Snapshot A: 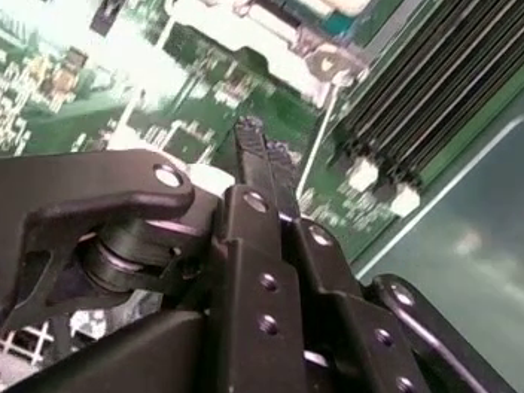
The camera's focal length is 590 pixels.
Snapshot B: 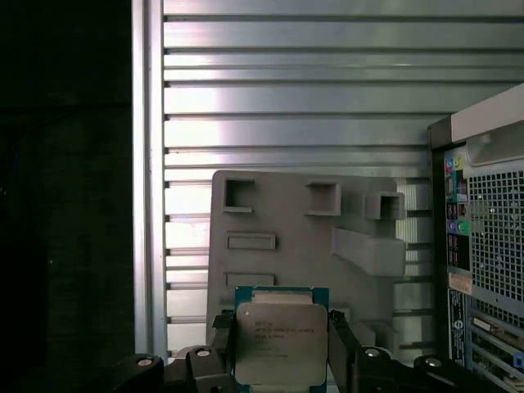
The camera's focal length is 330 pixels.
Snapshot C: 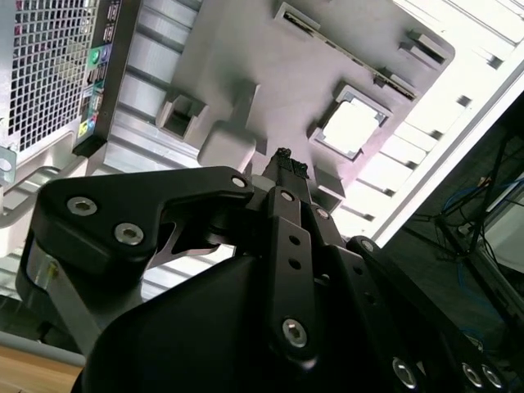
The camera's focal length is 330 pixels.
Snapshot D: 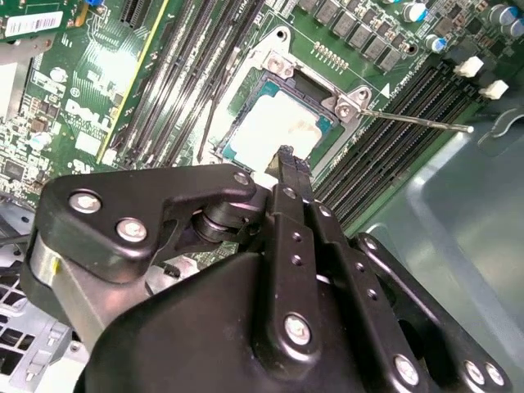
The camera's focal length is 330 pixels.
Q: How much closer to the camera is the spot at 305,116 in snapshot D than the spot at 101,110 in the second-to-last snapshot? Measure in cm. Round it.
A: 13 centimeters
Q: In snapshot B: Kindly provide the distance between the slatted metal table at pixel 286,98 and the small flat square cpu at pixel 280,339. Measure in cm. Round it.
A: around 30 centimeters
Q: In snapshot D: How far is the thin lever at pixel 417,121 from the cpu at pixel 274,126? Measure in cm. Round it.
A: around 8 centimeters
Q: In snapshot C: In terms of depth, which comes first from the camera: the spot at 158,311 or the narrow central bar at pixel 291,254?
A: the spot at 158,311
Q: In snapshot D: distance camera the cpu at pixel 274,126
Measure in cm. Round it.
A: around 19 centimeters
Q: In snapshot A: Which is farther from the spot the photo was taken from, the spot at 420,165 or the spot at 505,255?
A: the spot at 420,165
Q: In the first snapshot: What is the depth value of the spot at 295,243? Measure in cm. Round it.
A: around 12 centimeters
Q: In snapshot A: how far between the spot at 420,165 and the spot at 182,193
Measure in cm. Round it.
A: around 14 centimeters
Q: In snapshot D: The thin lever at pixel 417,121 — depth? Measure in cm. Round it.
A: around 14 centimeters
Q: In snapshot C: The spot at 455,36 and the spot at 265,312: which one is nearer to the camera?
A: the spot at 265,312
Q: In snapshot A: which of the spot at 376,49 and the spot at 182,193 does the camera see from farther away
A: the spot at 376,49
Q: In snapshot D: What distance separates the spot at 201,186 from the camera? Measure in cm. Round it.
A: around 10 centimeters
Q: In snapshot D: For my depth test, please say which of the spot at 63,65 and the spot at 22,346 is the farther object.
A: the spot at 22,346
